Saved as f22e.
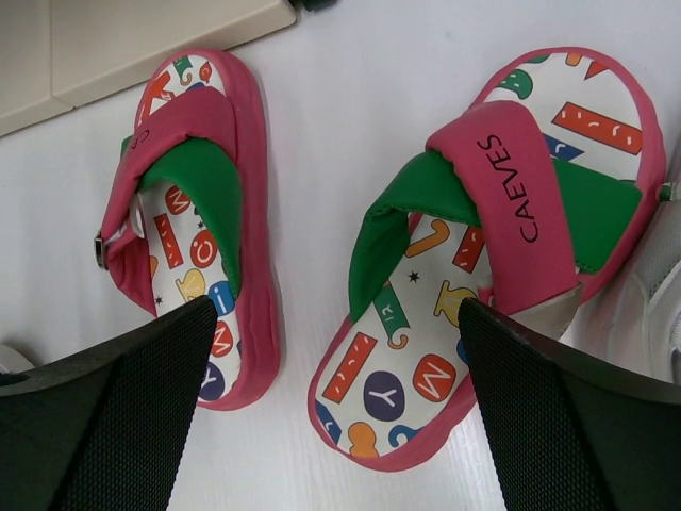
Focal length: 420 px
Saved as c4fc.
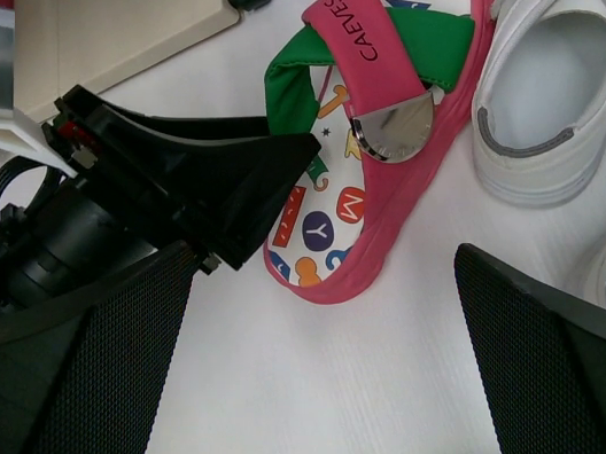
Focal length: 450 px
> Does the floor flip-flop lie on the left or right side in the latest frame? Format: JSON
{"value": "right"}
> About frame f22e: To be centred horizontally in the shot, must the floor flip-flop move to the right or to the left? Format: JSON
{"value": "left"}
